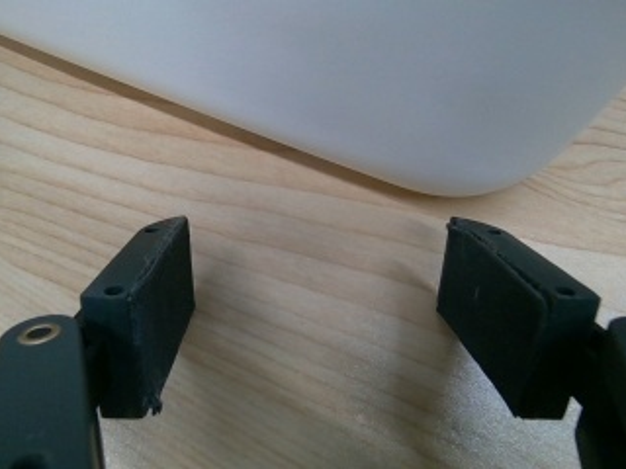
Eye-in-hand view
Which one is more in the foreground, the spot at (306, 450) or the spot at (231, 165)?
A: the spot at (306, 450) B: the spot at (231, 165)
A
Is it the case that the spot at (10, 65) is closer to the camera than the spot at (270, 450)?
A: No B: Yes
A
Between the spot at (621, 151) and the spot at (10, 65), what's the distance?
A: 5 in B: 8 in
B
